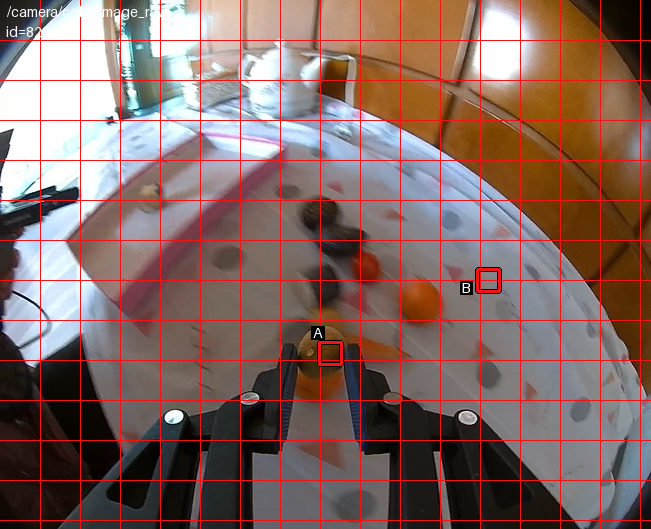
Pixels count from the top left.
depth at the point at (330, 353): 12.1cm
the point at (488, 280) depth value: 25.8cm
